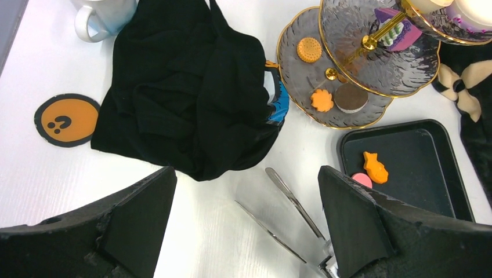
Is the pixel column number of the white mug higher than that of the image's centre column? No.
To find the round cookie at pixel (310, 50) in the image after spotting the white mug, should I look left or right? Right.
